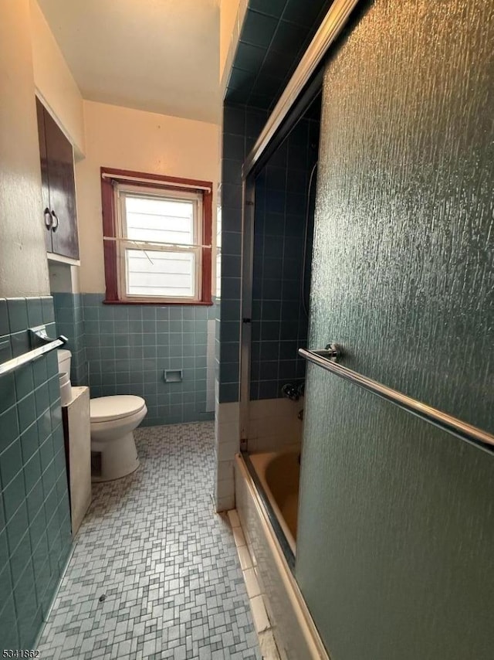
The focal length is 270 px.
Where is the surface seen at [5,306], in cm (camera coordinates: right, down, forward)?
(-69, -7, 76)

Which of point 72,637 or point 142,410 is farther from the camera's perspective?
point 142,410

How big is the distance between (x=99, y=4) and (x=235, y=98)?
2.65ft

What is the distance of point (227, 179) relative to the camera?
1.32 meters

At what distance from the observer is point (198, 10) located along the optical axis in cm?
130

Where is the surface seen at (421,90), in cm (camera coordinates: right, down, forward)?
(26, -36, 39)

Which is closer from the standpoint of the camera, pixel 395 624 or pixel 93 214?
pixel 395 624

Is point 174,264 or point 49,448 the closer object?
point 49,448

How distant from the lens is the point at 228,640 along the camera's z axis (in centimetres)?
94

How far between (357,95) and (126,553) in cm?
185

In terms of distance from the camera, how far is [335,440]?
0.61 meters

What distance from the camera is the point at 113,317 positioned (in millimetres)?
2184

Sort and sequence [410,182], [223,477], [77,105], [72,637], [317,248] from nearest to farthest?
[410,182] → [317,248] → [72,637] → [223,477] → [77,105]

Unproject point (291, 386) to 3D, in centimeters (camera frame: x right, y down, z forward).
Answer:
(26, 34, 158)

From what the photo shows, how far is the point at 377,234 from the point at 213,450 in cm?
203

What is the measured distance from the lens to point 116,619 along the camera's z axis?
3.25 feet

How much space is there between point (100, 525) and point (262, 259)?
5.43ft

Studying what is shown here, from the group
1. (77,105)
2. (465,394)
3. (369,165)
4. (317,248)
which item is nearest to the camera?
(465,394)

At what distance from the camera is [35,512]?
0.92 metres

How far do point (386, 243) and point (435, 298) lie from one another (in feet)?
0.46

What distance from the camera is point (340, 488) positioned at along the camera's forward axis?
0.59 m

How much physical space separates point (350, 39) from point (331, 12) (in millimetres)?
89

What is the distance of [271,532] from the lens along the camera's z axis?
1035 millimetres
